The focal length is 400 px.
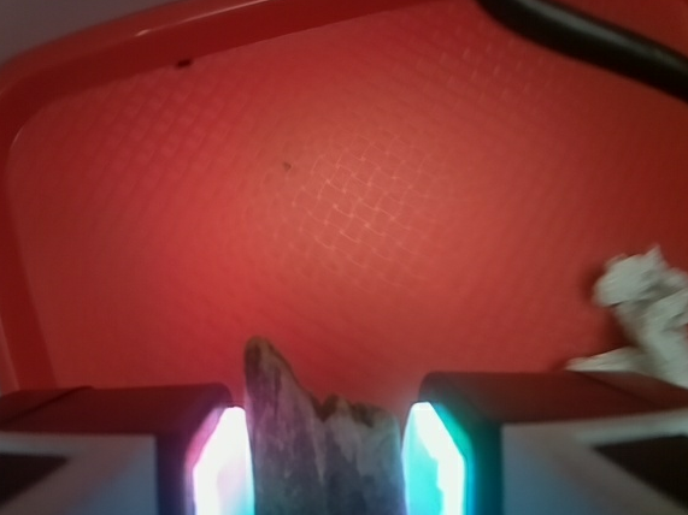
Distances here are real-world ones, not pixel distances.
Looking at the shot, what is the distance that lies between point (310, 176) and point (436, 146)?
0.188ft

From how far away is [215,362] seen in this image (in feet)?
0.555

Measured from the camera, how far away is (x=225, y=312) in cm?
16.9

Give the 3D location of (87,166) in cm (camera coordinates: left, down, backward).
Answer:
(11.2, -4.0, -16.3)

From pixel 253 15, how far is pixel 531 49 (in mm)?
126

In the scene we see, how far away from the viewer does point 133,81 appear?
165mm

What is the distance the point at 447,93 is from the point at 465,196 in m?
0.047

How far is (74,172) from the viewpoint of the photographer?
16.2 centimetres

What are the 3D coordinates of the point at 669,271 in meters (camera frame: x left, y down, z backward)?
(-0.139, 0.006, -0.168)

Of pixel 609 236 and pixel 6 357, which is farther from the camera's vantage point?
pixel 609 236

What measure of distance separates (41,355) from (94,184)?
0.261 ft

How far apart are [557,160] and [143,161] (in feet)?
0.606

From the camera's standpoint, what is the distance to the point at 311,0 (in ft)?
0.538

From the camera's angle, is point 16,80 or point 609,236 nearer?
point 16,80

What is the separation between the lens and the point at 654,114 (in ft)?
0.621

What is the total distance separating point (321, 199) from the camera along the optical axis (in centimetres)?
17.4

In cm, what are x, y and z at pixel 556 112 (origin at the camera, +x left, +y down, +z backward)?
(-9.7, -6.6, -18.3)

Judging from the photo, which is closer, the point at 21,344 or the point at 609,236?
the point at 21,344

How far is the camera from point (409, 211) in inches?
6.96

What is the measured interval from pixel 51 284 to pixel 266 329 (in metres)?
0.098

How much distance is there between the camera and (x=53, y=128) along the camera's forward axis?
16.1cm
